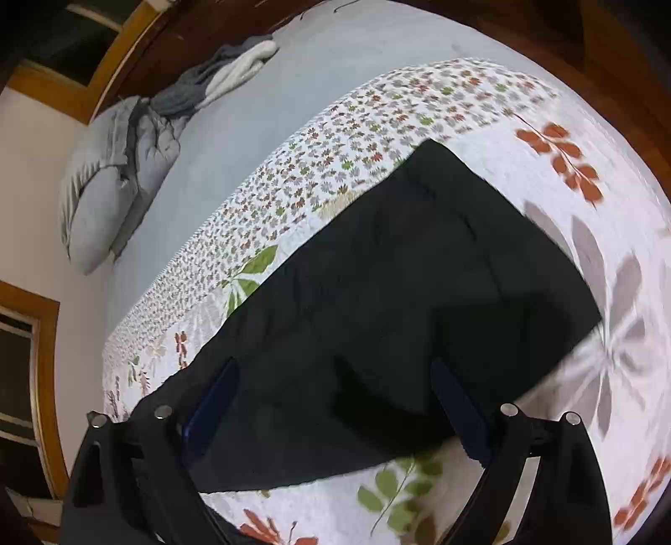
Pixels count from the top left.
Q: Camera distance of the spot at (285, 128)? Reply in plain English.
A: The spot at (285, 128) is at a depth of 365 millimeters.
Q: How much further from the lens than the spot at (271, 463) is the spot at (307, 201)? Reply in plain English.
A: The camera's distance to the spot at (307, 201) is greater than its distance to the spot at (271, 463) by 70 millimeters.
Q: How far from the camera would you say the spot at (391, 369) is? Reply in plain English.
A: The spot at (391, 369) appears at a camera distance of 172 millimeters.
